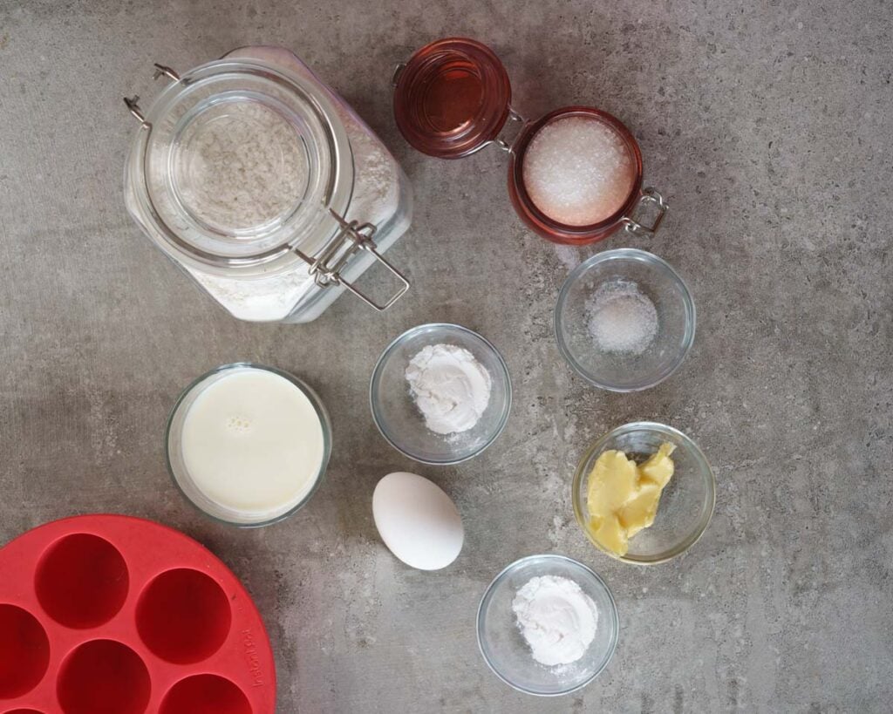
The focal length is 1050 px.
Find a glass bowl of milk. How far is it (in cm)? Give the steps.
Pixel: (248, 445)
Opposite edges: (164, 443), (330, 445)
Apparent size = √((330 − 164)² + (445 − 443)²) = 166 px
Real size ≈ 8.5 cm
Distance = focal length × real size / apparent size = 1050 × 8.5 / 166 = 53.8 cm
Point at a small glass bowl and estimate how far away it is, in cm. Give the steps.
Pixel: (184, 473)
Opposite edges: (164, 448), (330, 452)
Apparent size = √((330 − 164)² + (452 − 448)²) = 166 px
Real size ≈ 8.4 cm
Distance = focal length × real size / apparent size = 1050 × 8.4 / 166 = 53.1 cm
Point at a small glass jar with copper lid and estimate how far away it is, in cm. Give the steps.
Pixel: (542, 150)
Opposite edges: (398, 67), (657, 225)
Apparent size = √((657 − 398)² + (225 − 67)²) = 303 px
Real size ≈ 15.3 cm
Distance = focal length × real size / apparent size = 1050 × 15.3 / 303 = 53.0 cm
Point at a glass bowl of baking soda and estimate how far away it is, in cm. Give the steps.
Pixel: (624, 320)
Opposite edges: (608, 252), (640, 389)
Apparent size = √((640 − 608)² + (389 − 252)²) = 141 px
Real size ≈ 7.4 cm
Distance = focal length × real size / apparent size = 1050 × 7.4 / 141 = 55.1 cm
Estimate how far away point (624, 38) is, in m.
0.553
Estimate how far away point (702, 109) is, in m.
0.553
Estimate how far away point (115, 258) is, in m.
0.561
